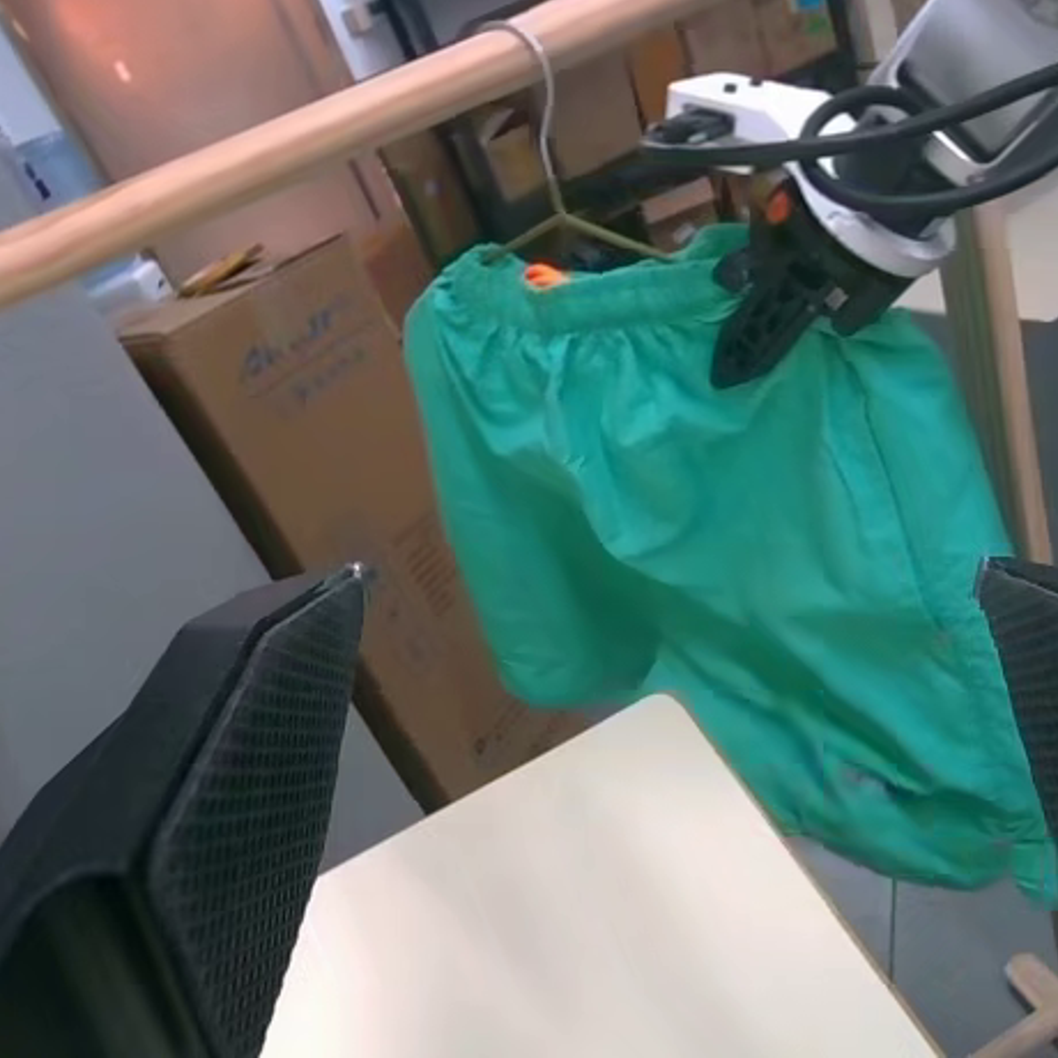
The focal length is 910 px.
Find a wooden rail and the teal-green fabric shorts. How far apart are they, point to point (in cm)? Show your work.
Wooden rail: pixel (304, 150), depth ≈ 35.5 cm
Teal-green fabric shorts: pixel (755, 493), depth ≈ 45.6 cm
Gap in the image plane ≈ 23.5 cm
Depth gap = 45.6 - 35.5 = 10.1 cm
Total distance = √(gap in the image plane² + depth gap²) = √(23.5² + 10.1²) = 25.6 cm
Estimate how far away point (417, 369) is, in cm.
49.0
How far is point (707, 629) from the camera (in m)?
0.506
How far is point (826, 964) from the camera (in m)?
0.346
